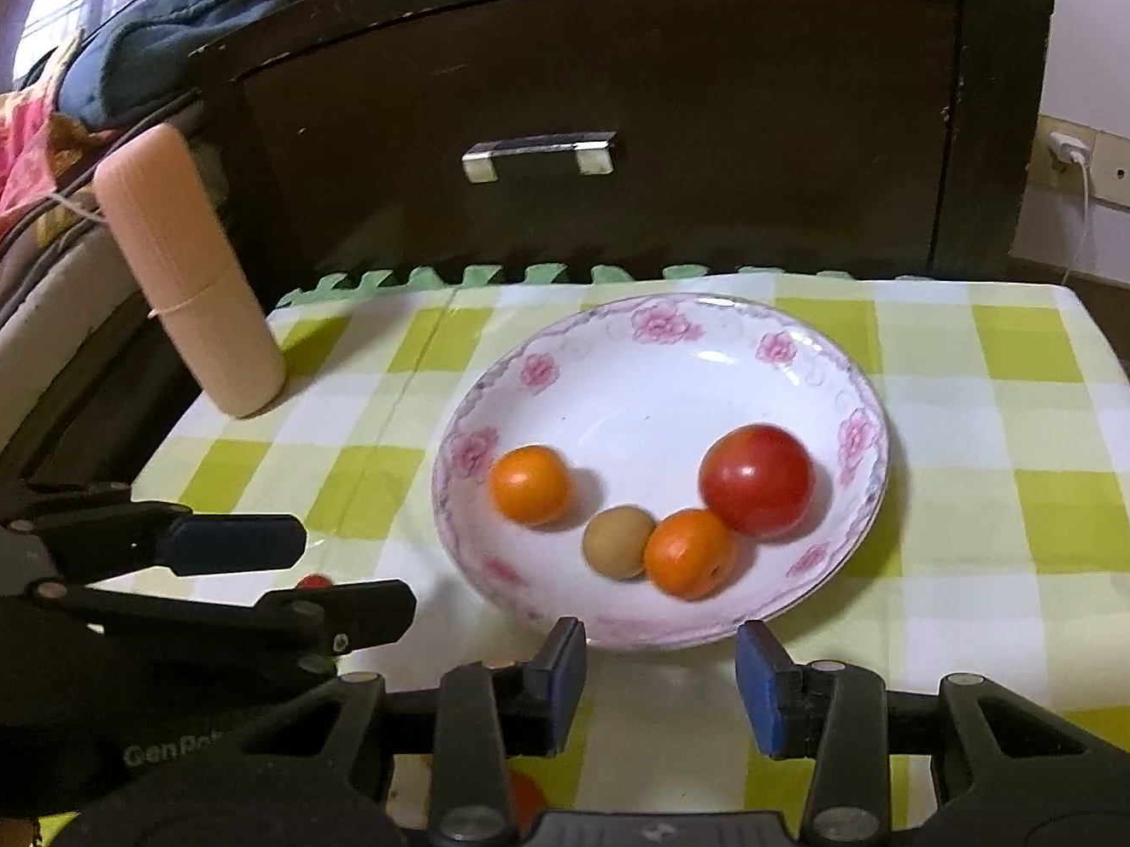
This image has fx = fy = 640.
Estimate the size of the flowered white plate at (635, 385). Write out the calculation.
Actual size ≈ 18.0 cm
Opposite edges: (433, 490), (888, 454)
Apparent size = √((888 - 433)² + (490 - 454)²) = 456 px
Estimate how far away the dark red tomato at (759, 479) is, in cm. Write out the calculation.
Actual size ≈ 4.1 cm
Opposite edges: (717, 442), (802, 518)
Apparent size = √((802 - 717)² + (518 - 442)²) = 114 px
Distance = focal length · actual size / apparent size = 640 · 4.1 / 114 = 23.0 cm
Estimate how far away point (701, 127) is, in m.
0.307
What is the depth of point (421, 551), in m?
0.272
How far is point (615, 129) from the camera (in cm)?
31.7
